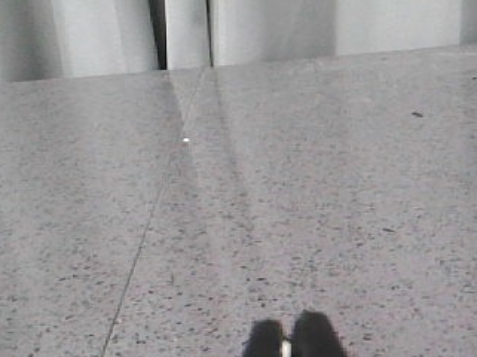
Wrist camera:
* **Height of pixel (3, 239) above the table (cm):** 0
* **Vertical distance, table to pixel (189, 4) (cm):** 6
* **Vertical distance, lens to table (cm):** 17
